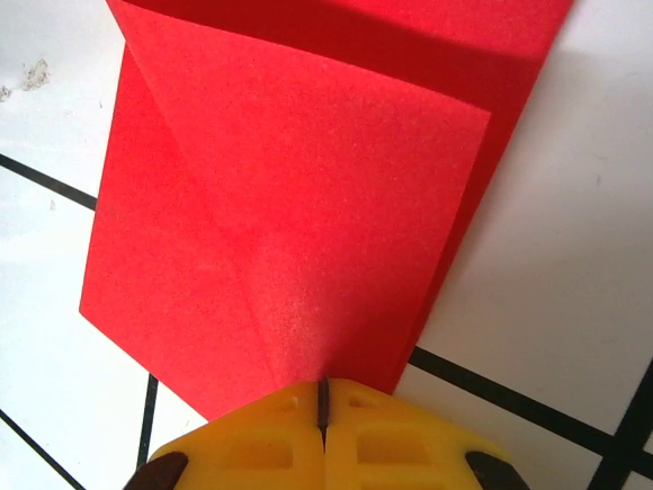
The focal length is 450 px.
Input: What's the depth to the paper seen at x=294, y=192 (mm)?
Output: 89 millimetres
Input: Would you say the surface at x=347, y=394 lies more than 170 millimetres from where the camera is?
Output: No
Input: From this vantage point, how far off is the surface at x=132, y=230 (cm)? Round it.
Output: 12 centimetres
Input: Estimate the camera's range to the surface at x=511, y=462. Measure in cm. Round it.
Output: 8 centimetres
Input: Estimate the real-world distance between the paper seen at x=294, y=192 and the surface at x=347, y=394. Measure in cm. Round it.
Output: 4 centimetres
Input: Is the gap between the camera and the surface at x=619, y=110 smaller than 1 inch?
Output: No
